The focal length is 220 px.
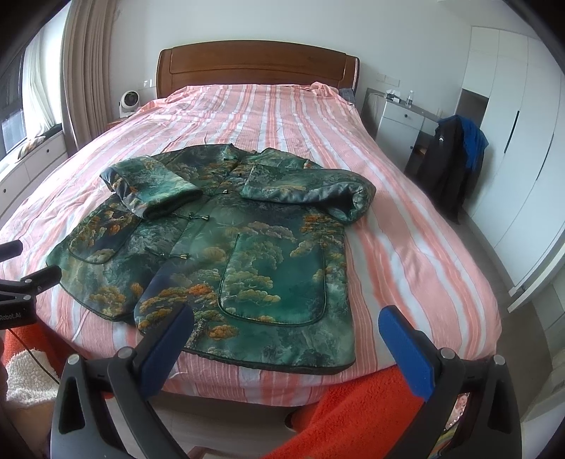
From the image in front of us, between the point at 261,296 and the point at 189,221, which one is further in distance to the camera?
the point at 189,221

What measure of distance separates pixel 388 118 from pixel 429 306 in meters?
1.781

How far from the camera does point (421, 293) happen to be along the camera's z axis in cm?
31.0

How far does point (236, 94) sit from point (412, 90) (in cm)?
182.2

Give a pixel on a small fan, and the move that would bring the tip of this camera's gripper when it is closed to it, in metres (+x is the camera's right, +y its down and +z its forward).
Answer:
[128, 102], offset (-1.462, -1.335, 1.171)

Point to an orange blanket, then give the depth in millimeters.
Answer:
[353, 412], 204 millimeters

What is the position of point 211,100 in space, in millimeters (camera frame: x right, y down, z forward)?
(-526, -1012, 1248)

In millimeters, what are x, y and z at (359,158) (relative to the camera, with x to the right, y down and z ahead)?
(267, -302, 711)

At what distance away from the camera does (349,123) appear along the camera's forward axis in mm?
1264

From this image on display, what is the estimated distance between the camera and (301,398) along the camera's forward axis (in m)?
0.249

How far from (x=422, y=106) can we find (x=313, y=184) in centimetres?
241.3

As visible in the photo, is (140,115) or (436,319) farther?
(140,115)

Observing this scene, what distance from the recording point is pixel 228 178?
46.2cm

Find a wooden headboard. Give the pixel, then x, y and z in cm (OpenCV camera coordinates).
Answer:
(257, 67), at (-23.6, -150.3, 141.6)

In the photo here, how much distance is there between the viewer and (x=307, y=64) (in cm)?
142.6

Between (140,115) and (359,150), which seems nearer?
(359,150)

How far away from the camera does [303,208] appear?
0.399 meters

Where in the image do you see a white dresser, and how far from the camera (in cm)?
(399, 119), 147.3 cm

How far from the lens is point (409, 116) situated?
143.3cm

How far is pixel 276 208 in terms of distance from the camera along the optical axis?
1.281 feet

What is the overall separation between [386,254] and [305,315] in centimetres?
21.7
